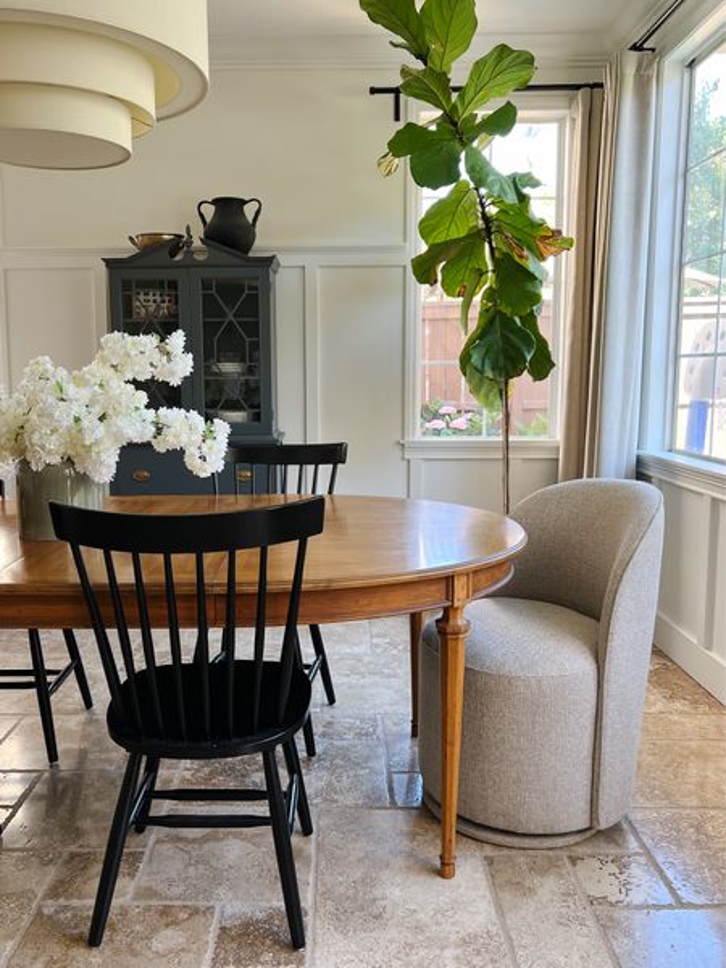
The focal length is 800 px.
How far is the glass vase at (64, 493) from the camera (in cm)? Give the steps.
Endpoints: (16, 493), (107, 493)
True span ≈ 22.8 cm
Apparent span = 107 - 16 = 91 px
Depth = focal length · true span / apparent span = 800 · 22.8 / 91 = 200.4 cm
